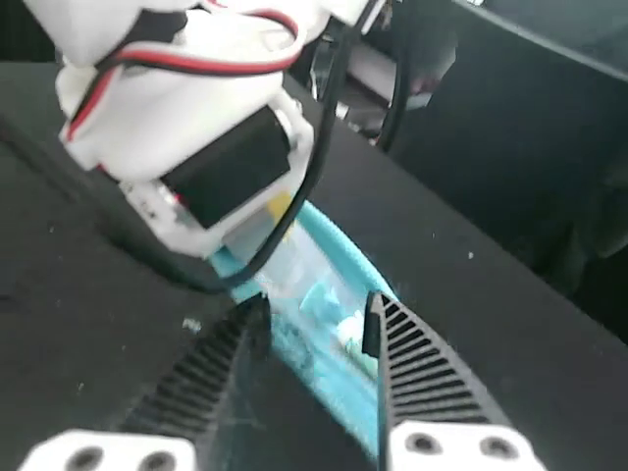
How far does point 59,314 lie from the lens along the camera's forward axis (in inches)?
11.01

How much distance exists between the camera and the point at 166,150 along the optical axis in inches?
3.81

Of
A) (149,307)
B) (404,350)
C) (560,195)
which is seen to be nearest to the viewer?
(404,350)

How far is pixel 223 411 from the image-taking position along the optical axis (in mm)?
86

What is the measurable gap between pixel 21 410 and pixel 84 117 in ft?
0.68

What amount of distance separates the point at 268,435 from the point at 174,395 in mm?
189

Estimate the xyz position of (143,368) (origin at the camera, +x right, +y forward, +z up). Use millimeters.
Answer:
(-99, 269, -84)

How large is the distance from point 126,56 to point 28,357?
23.1 cm

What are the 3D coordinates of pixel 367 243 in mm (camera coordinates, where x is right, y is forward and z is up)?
(53, 401, -13)

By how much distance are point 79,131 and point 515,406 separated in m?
0.32

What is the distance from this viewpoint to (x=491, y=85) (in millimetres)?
637

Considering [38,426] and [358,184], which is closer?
[38,426]

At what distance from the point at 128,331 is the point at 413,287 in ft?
0.73

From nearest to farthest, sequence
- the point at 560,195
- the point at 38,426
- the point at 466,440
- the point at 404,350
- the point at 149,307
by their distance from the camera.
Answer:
the point at 466,440, the point at 404,350, the point at 38,426, the point at 149,307, the point at 560,195

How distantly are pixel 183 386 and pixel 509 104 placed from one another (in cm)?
65.3

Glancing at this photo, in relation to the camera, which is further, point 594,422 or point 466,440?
point 594,422

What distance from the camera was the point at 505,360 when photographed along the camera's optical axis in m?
0.34

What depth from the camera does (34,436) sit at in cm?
22.5

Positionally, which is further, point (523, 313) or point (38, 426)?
point (523, 313)

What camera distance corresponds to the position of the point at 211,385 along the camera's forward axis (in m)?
0.09

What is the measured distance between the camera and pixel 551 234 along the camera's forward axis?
68.3 centimetres

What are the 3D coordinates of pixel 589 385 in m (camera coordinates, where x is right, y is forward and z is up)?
(0.217, 0.344, -0.120)

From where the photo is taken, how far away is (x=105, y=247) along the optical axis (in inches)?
12.91
